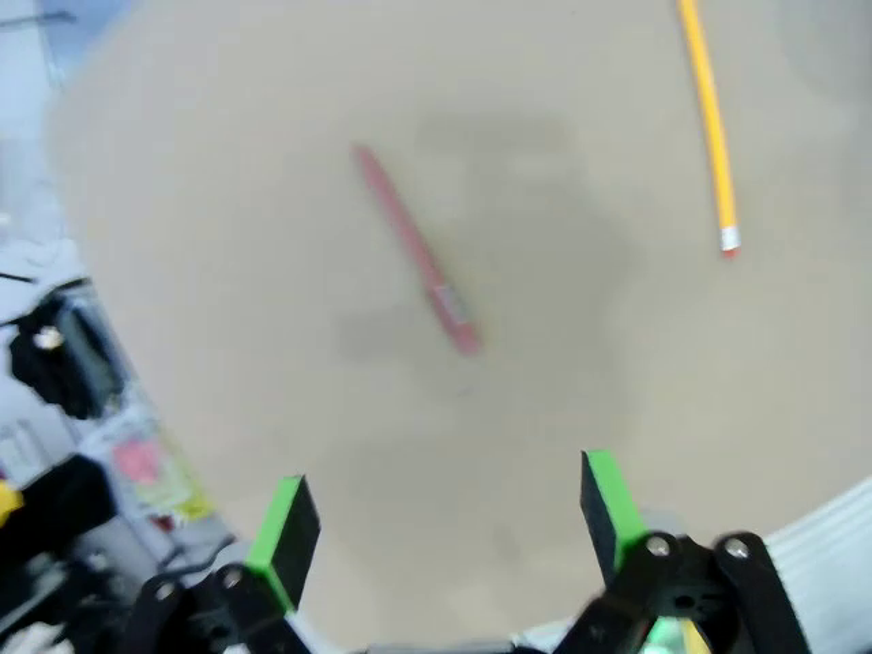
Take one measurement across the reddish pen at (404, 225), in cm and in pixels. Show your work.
Actual span ≈ 14.2 cm
Endpoints: (362, 146), (472, 353)
Span in pixels = √((472 - 362)² + (353 - 146)²) = 234 px
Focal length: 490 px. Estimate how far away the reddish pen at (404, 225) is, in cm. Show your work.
Depth = focal length × actual span / span in pixels = 490 × 14.2 / 234 = 29.7 cm
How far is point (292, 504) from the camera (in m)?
0.127
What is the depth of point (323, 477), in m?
0.348
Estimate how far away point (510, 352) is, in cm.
29.8
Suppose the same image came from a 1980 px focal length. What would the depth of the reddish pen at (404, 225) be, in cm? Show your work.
Depth = focal length × actual span / span in pixels = 1980 × 14.2 / 234 = 120.2 cm
